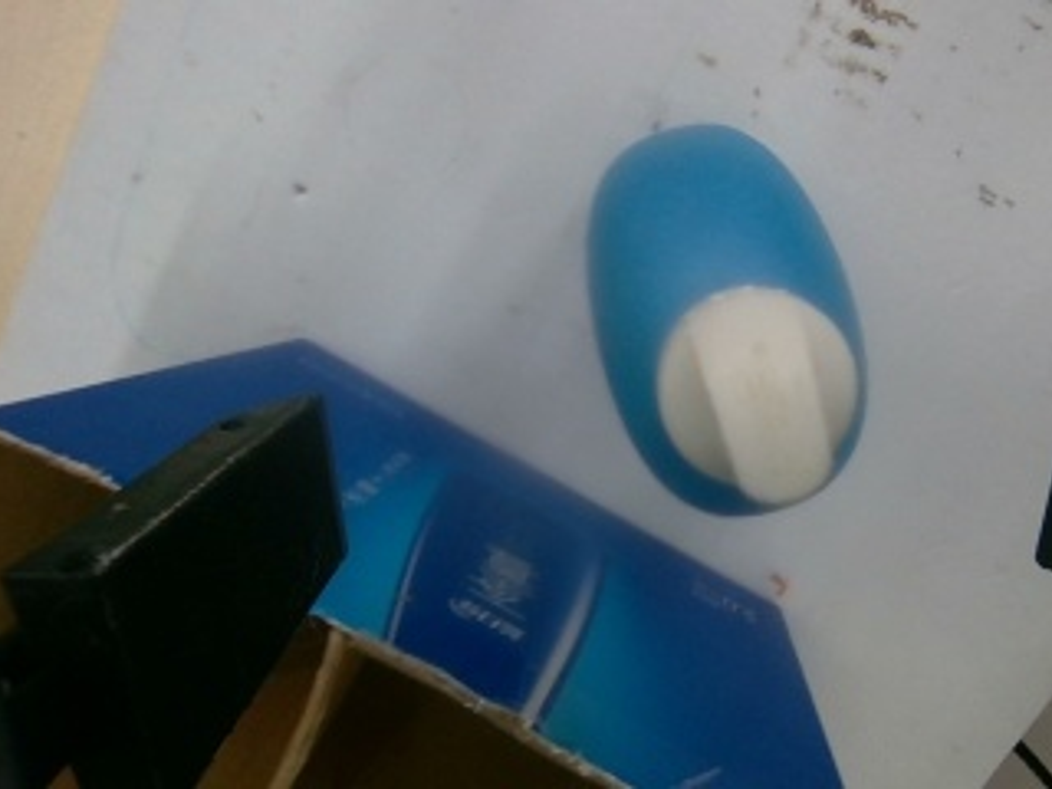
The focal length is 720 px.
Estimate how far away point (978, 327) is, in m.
0.300
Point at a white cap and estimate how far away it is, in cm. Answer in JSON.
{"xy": [754, 373], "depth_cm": 11.0}
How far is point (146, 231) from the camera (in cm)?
30.2
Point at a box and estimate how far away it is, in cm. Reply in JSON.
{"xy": [619, 655], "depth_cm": 21.2}
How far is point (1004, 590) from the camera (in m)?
0.324
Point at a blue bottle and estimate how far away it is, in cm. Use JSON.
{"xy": [728, 330], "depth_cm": 11.4}
